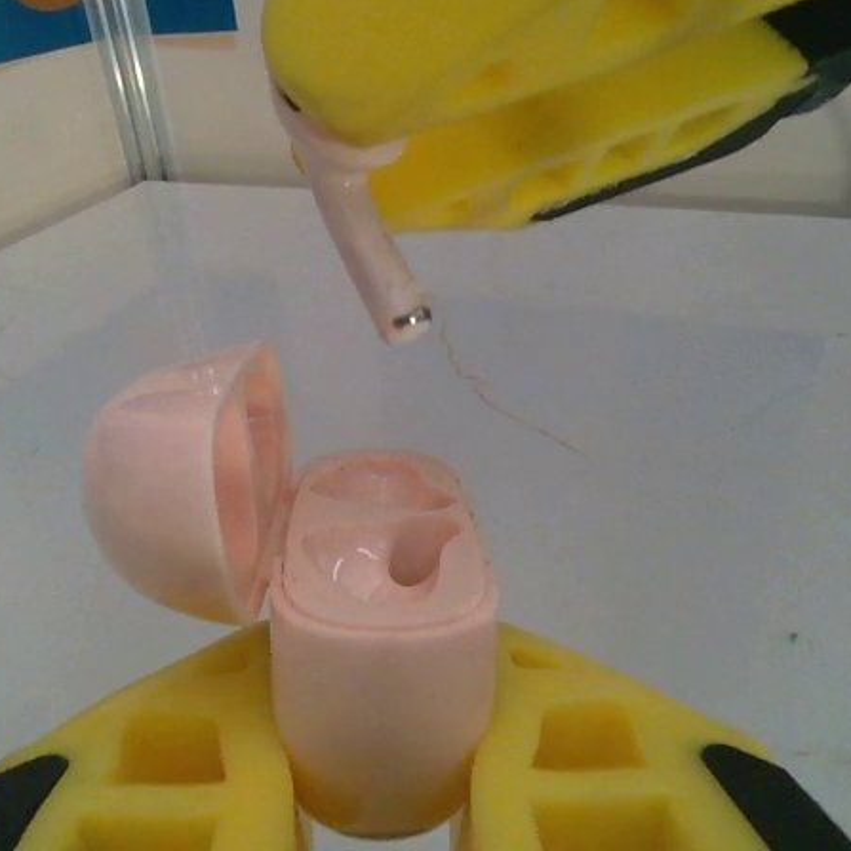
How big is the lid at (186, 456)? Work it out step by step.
Physical size: about 2.4 cm
Opposite edges: (186, 364), (186, 612)
Size in pixels = 612 - 364 = 248 px
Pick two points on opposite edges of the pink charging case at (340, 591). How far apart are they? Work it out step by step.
Physical size: about 4.6 cm
Opposite edges: (166, 369), (471, 757)
Size in pixels = sqrt((471 - 166)^2 + (757 - 369)^2) = 494 px
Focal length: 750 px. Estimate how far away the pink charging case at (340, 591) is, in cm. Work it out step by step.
Depth = focal length * physical size / size in pixels = 750 * 4.6 / 494 = 7.0 cm
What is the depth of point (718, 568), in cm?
25.6
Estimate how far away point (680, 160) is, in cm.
10.7
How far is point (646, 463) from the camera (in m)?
0.31
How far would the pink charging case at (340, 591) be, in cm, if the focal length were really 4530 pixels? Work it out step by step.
Depth = focal length * physical size / size in pixels = 4530 * 4.6 / 494 = 42.2 cm
